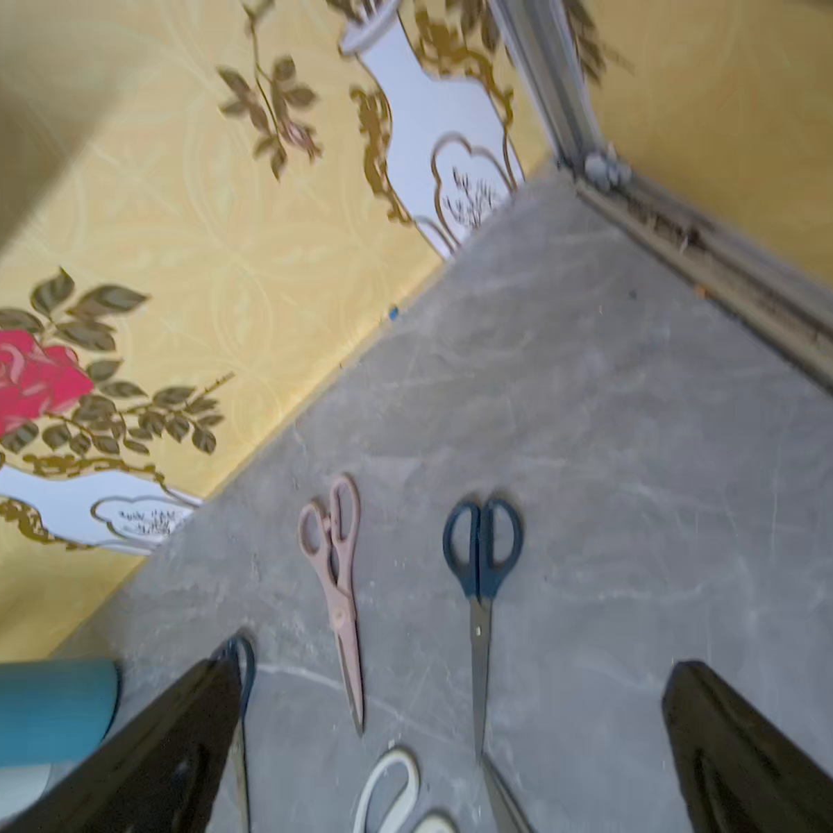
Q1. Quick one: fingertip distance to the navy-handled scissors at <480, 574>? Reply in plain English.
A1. About 272 mm.

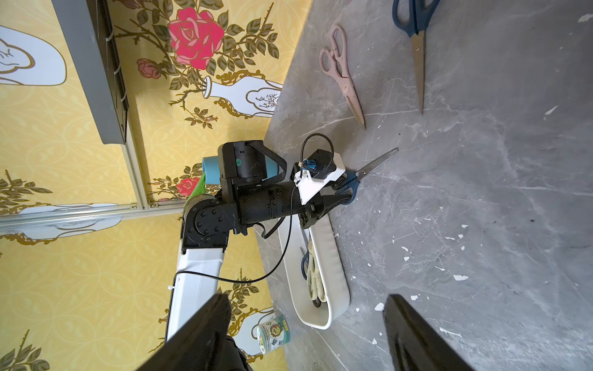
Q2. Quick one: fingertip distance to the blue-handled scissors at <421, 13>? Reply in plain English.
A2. About 347 mm.

